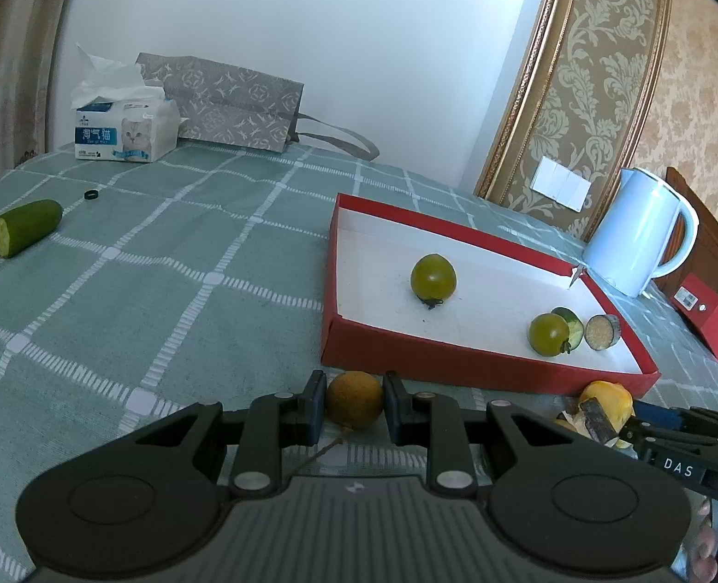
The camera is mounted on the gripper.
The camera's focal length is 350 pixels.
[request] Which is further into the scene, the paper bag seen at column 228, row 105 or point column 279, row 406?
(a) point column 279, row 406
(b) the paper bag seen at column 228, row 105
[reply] (b)
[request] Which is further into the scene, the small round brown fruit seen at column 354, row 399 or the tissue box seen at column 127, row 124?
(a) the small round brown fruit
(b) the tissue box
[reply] (b)
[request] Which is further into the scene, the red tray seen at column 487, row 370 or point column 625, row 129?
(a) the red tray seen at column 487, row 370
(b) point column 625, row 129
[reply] (b)
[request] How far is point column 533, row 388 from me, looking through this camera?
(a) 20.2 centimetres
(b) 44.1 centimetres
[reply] (a)
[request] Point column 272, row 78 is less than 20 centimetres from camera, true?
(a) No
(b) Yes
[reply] (a)
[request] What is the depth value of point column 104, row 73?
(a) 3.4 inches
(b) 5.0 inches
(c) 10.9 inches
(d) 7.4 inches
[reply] (c)
